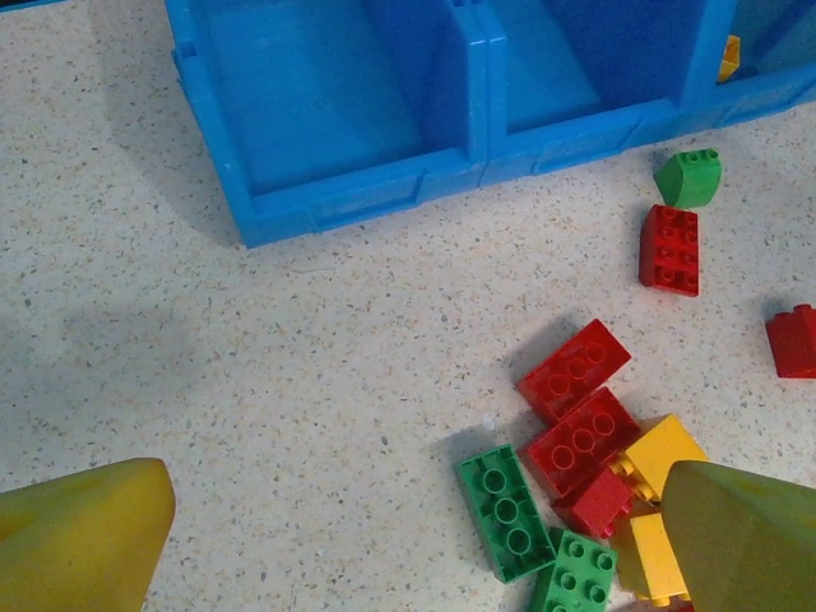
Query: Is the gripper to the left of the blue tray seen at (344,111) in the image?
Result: no
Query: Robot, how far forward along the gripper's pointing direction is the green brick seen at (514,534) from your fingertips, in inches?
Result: 4.5 inches
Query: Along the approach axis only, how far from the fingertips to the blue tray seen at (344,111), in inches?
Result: 12.8 inches
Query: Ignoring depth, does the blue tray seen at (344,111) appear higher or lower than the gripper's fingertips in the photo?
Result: higher
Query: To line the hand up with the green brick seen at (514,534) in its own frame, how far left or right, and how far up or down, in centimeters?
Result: right by 5.4 centimeters, down by 15.9 centimeters
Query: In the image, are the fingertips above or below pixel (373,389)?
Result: below
